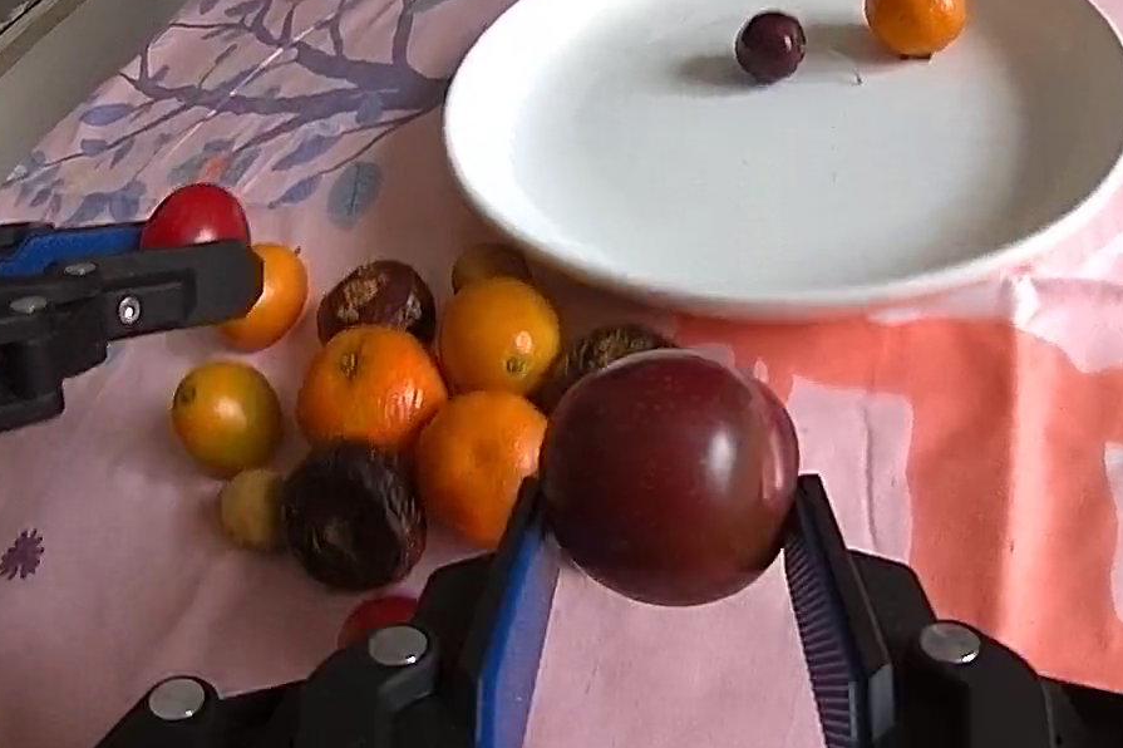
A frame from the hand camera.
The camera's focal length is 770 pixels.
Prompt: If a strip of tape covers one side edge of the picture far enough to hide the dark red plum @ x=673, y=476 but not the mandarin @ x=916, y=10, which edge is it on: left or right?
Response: left

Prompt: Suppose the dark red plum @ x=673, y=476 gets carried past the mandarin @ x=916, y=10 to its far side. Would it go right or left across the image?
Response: right

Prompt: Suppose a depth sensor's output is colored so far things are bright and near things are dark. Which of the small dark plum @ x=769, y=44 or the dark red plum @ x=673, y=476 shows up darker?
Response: the dark red plum

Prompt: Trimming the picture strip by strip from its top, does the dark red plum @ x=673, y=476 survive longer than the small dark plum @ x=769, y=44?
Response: yes

